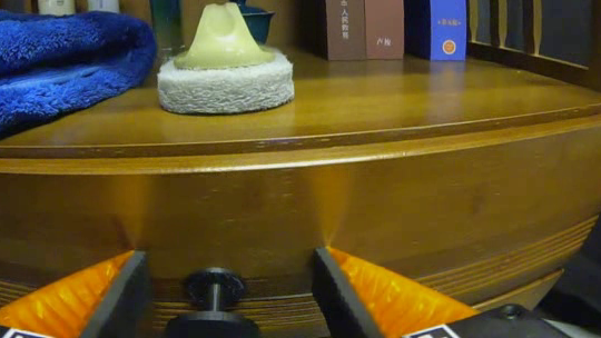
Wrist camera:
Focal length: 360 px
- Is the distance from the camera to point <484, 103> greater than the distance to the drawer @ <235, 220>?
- yep
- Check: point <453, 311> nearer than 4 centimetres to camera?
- nope
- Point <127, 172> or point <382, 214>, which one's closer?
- point <127, 172>
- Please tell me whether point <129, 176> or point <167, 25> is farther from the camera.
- point <167, 25>
